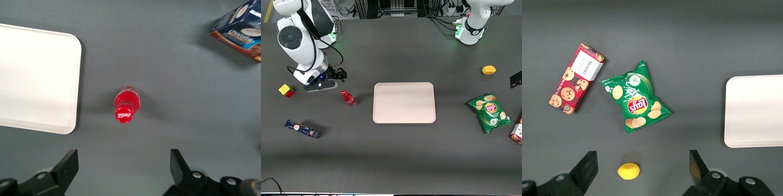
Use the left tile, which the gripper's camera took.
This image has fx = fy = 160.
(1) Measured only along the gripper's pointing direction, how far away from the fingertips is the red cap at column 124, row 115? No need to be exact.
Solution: 10 centimeters
